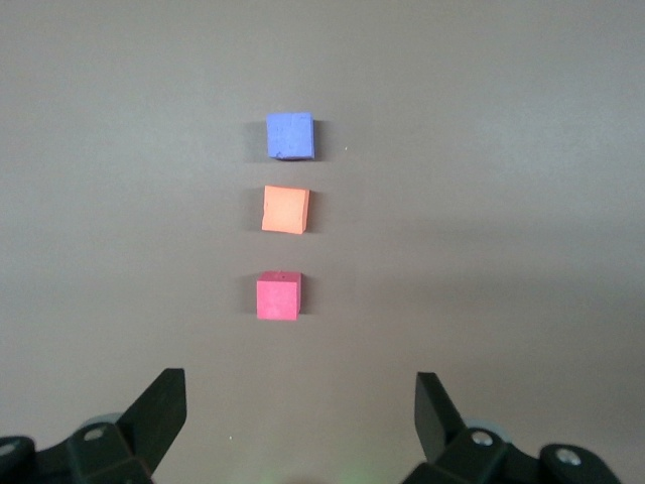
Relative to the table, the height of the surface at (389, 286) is 0.0 cm.
